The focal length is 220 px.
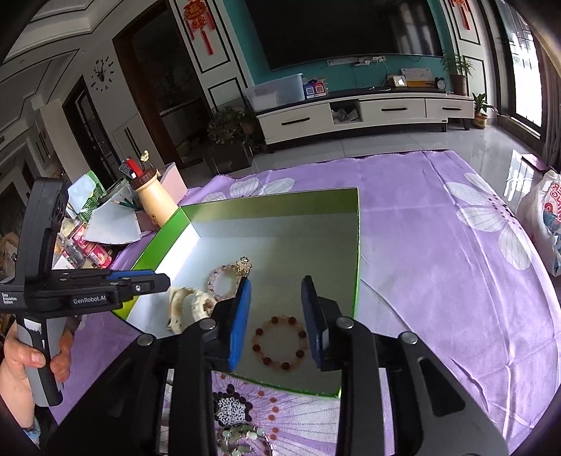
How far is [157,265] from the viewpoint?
28.3cm

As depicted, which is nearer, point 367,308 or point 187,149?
point 367,308

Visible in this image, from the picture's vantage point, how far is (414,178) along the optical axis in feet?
1.071

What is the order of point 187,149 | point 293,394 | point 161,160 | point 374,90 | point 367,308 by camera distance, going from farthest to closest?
1. point 187,149
2. point 161,160
3. point 374,90
4. point 367,308
5. point 293,394

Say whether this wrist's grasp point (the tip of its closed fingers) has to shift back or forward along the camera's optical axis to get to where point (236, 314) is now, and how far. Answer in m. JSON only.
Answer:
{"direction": "back", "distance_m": 0.043}

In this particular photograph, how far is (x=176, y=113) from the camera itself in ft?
9.019

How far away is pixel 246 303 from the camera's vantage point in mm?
106

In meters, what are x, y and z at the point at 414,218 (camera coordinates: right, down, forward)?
(0.191, -0.013, 0.258)

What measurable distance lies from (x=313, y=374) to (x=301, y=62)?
201.6 cm

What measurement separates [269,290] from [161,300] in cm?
15.8

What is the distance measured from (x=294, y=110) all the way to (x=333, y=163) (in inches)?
53.05

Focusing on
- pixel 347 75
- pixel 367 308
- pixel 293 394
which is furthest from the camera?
pixel 347 75

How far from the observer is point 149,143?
219.1cm

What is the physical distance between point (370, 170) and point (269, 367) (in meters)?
0.372

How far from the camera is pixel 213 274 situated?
29.2 centimetres

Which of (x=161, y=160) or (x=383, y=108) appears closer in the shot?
(x=383, y=108)

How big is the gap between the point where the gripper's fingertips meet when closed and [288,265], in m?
0.138

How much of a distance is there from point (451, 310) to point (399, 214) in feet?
0.522

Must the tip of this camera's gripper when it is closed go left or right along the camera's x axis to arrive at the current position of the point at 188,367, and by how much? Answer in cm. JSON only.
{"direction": "left", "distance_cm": 2.9}

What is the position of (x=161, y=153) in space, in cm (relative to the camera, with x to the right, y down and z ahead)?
(-144.8, -93.0, 230.1)

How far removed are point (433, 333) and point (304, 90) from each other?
5.926 ft

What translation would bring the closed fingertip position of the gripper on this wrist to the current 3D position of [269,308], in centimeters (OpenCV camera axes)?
(-1.0, 5.2, 9.6)

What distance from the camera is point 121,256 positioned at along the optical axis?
413mm

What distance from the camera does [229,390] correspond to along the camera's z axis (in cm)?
16.4

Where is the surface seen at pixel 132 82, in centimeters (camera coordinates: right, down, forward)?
(-170.1, -171.1, 165.9)

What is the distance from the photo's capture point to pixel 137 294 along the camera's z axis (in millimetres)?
154

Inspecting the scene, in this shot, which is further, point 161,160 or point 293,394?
point 161,160
